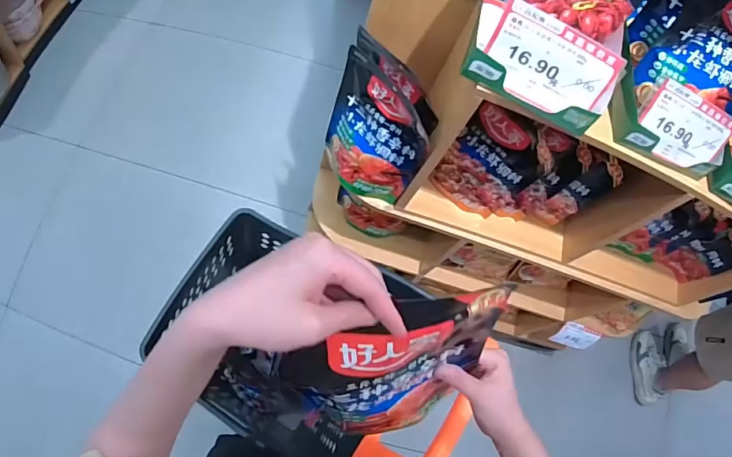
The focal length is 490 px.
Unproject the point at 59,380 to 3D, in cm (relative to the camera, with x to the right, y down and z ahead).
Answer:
(-94.4, 46.7, 123.3)

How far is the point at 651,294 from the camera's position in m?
0.967

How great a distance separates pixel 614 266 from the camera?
95.6 cm

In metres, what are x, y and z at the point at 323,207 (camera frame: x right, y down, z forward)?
(-0.103, -0.051, 1.190)

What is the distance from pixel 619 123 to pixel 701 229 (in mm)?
419

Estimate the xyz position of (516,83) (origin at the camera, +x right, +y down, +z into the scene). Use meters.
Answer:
(0.169, -0.161, 0.506)

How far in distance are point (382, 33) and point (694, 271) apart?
0.817m

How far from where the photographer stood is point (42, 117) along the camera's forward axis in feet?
5.084

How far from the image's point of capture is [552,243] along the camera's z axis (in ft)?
2.984

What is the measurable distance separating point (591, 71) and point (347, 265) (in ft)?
1.240

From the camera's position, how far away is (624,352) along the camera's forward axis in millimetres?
1692

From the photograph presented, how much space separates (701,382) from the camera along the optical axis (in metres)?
1.469

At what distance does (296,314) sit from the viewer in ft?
0.864

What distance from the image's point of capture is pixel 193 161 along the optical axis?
1.610 metres

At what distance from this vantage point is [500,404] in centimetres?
41.9
